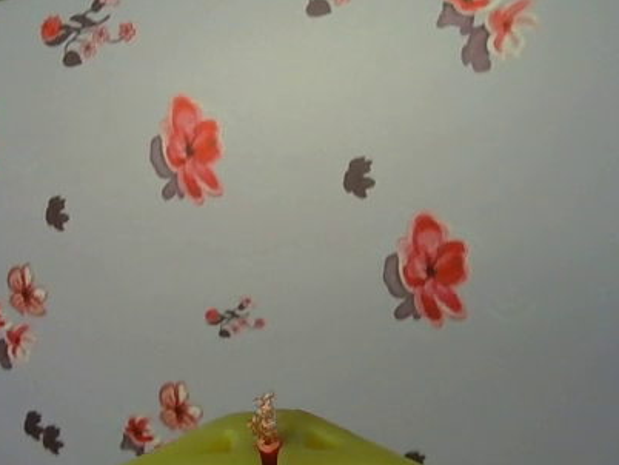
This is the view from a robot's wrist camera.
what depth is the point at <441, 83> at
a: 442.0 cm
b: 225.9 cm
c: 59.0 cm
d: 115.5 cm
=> c
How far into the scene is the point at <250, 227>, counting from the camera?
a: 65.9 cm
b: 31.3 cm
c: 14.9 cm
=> a
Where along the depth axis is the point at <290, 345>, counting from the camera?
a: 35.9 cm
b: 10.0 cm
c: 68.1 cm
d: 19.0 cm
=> c
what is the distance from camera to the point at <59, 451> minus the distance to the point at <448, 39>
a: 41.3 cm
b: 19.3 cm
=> b
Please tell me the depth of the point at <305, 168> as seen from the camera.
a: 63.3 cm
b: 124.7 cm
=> a
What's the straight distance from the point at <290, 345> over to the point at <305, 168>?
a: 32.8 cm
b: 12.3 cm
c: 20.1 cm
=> c
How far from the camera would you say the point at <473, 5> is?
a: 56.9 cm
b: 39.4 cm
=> a
